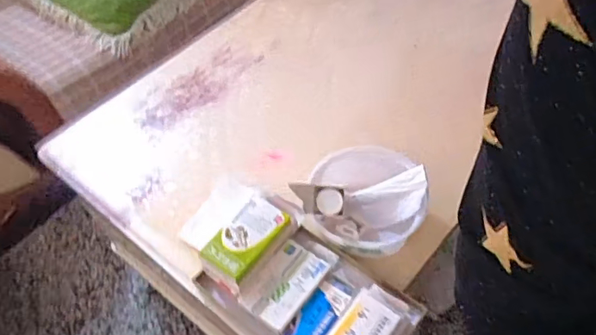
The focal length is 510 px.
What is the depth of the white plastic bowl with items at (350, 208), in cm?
78.4
